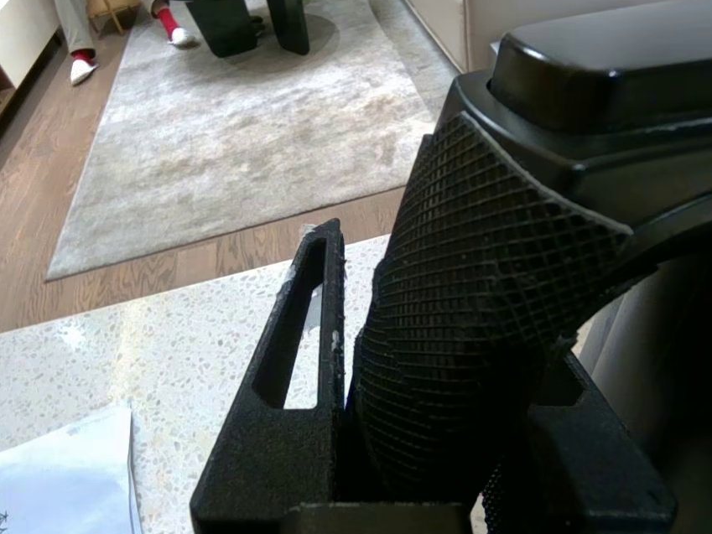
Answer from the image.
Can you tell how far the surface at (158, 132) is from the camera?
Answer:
2.43 m
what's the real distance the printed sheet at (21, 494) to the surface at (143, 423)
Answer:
0.07 m
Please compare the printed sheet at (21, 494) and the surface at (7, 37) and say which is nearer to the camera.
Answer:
The printed sheet at (21, 494)
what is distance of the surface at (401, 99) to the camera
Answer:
2.24 m
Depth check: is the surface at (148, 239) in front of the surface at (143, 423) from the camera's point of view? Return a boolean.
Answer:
False
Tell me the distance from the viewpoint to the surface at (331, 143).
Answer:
2.10 m
